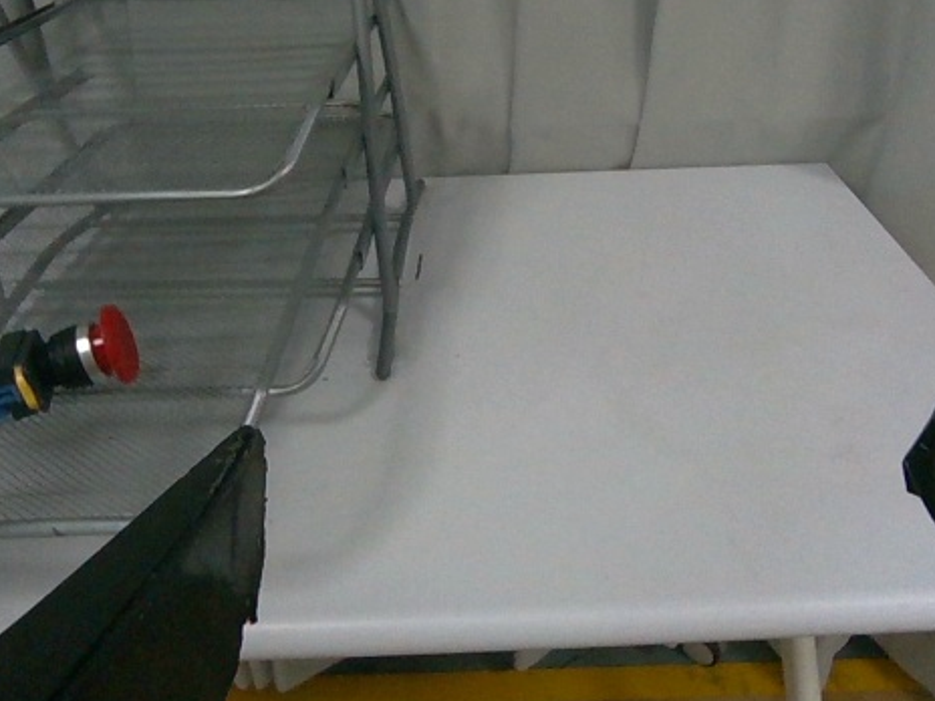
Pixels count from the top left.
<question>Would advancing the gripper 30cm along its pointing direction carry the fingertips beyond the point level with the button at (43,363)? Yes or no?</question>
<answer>yes</answer>
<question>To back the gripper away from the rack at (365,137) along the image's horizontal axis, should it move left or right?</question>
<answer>right</answer>
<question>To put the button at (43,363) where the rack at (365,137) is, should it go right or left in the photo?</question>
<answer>right</answer>
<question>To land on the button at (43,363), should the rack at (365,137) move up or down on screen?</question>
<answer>down</answer>
